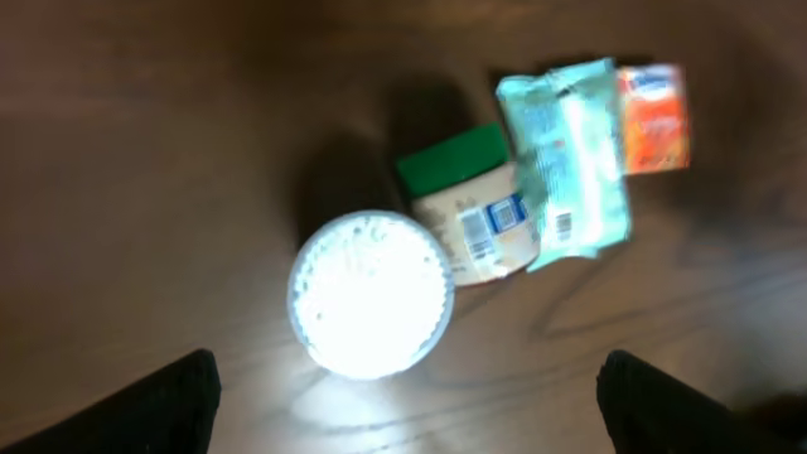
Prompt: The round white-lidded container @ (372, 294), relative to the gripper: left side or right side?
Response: Left.

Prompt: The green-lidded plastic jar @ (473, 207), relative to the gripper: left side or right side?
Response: Right.

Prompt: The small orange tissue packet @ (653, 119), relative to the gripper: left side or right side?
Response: Right.

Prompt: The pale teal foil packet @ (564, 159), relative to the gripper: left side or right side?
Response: Right.

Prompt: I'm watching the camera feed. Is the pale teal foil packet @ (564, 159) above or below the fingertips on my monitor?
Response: Above.

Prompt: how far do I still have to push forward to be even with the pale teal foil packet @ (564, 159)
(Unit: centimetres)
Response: Roughly 19.2 centimetres.

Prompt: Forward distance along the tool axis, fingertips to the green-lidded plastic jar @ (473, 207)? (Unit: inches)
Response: Roughly 5.1 inches.

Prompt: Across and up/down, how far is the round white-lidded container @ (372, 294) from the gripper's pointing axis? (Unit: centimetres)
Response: Left 1.5 centimetres; down 3.8 centimetres.

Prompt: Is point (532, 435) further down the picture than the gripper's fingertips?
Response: Yes.

